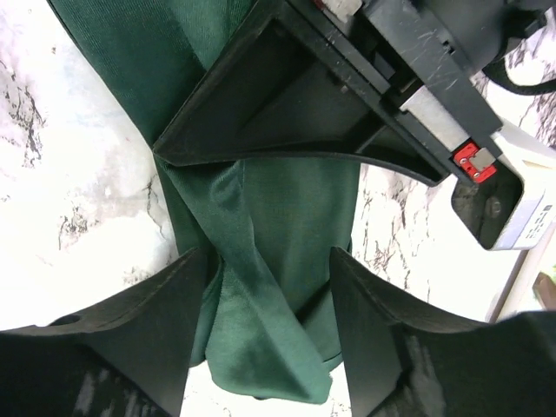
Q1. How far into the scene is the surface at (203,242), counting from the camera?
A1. roughly 6.8 inches

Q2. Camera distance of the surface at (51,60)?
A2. roughly 5.3 inches

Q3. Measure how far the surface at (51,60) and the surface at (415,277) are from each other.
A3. roughly 9.6 inches

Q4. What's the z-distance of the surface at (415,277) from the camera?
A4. roughly 9.6 inches

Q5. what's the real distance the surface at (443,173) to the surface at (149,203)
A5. roughly 5.3 inches

